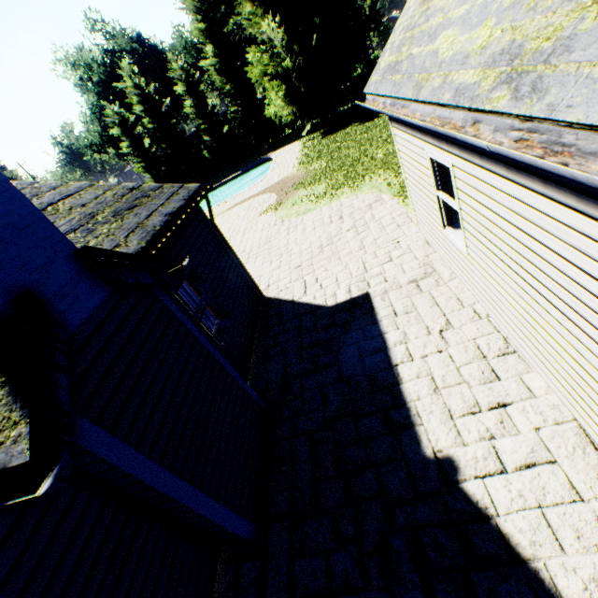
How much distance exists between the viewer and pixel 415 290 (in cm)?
631

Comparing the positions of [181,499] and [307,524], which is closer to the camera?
[181,499]

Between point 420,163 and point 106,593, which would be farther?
point 420,163

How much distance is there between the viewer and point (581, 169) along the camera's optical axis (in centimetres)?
162

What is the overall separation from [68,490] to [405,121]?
549 centimetres

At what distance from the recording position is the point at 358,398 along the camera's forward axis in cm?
498

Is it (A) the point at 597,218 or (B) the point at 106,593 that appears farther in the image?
(B) the point at 106,593

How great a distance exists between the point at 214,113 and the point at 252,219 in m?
28.0

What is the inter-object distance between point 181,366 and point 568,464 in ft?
15.0

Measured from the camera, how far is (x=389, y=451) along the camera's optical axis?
4.14 meters

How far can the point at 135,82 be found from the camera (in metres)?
34.0

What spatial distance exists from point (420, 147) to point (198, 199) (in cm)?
454

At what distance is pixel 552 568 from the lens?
2.75m

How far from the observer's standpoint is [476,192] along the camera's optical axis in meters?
3.71

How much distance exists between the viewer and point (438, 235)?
6207 mm

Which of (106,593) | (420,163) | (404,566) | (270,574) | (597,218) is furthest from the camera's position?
(420,163)

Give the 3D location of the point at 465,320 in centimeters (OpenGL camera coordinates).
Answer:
(288, -38, -517)

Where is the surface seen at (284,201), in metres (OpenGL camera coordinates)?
(-0.76, 5.12, -15.69)

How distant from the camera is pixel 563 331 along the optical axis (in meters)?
3.00

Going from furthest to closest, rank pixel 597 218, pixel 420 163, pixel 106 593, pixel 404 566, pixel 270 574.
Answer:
1. pixel 420 163
2. pixel 270 574
3. pixel 404 566
4. pixel 106 593
5. pixel 597 218

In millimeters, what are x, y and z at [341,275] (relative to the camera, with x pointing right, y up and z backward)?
(1140, 639, -8016)

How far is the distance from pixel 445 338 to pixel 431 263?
2.27 metres

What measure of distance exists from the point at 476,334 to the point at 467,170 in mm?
2601
